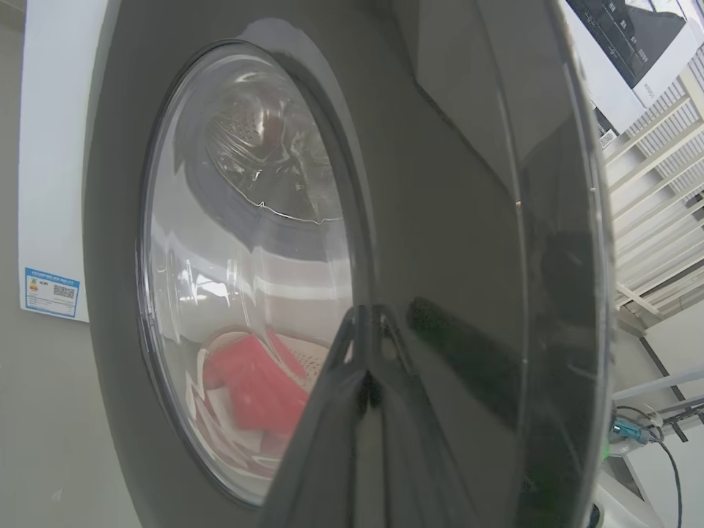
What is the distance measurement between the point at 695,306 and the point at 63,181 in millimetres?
2775

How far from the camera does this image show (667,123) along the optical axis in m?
1.348

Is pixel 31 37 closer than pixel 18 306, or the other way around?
pixel 31 37

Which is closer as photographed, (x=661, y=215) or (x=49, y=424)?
(x=49, y=424)

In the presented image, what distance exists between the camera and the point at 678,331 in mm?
1994

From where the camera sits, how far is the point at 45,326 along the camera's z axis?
61.9 centimetres

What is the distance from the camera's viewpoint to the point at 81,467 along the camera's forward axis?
1.756 feet

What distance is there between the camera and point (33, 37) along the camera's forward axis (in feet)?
1.034

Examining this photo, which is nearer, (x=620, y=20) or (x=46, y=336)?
(x=620, y=20)

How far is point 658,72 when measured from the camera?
40.1cm

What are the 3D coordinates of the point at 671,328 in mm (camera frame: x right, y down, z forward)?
(1889, 383, 2026)

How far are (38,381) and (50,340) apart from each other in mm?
72

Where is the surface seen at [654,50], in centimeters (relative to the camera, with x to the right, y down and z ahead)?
(35.3, -25.0, 38.8)

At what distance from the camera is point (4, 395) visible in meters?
0.536

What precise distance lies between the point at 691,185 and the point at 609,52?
168.8 cm

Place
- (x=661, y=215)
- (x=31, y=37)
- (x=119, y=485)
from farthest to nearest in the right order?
1. (x=661, y=215)
2. (x=119, y=485)
3. (x=31, y=37)

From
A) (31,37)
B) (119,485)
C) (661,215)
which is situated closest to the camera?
(31,37)

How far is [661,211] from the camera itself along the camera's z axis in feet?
5.324

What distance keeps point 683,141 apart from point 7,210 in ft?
7.118

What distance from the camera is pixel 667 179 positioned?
150.9 cm

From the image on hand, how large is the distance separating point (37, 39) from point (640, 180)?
6.515 feet

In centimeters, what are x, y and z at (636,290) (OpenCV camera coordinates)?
(162.3, 15.1, 197.2)

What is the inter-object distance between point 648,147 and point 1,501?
6.949 ft
